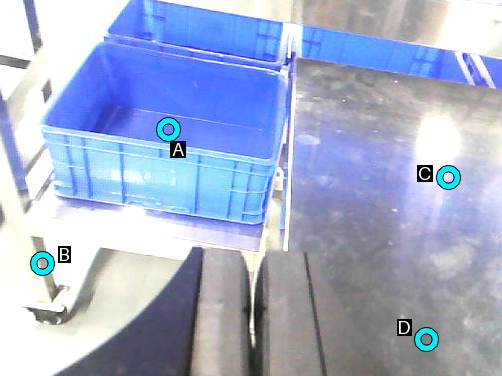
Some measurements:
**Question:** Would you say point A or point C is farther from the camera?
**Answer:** Point A.

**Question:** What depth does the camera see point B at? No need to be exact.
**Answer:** Approximately 0.98 m.

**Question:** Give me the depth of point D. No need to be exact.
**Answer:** Approximately 0.33 m.

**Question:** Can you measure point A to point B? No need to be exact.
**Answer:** Approximately 0.40 m.

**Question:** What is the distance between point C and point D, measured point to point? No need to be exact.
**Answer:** Approximately 0.19 m.

